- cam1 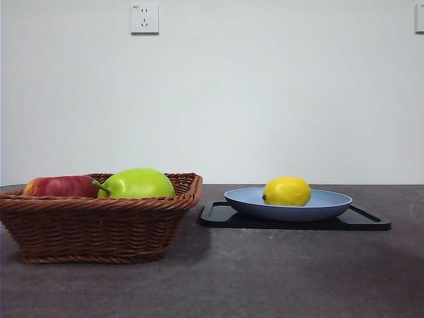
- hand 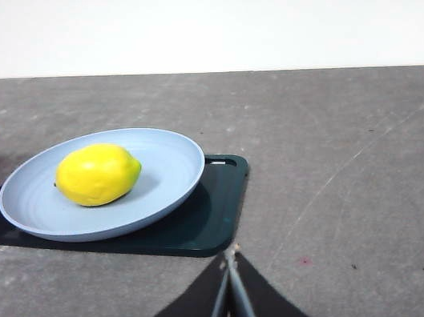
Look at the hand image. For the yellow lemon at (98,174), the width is 2.9 inches.
